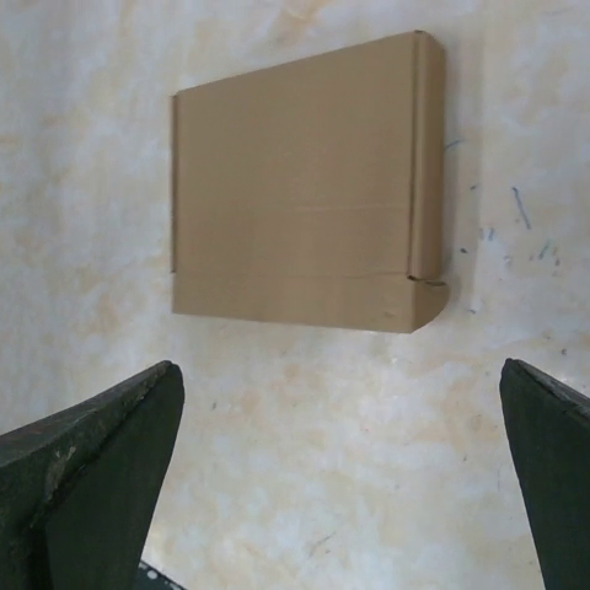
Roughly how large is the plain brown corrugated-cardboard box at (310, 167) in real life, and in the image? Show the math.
Physical size ≈ 15.7 cm
Opposite edges: (310, 58), (310, 323)
Size in pixels = 323 - 58 = 265 px
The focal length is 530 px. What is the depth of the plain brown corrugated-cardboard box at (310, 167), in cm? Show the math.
Distance = focal length × physical size / size in pixels = 530 × 15.7 / 265 = 31.4 cm
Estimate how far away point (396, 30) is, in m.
0.317
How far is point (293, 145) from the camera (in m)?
0.322
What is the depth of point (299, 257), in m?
0.321
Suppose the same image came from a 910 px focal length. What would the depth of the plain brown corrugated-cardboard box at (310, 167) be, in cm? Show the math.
Distance = focal length × physical size / size in pixels = 910 × 15.7 / 265 = 53.9 cm
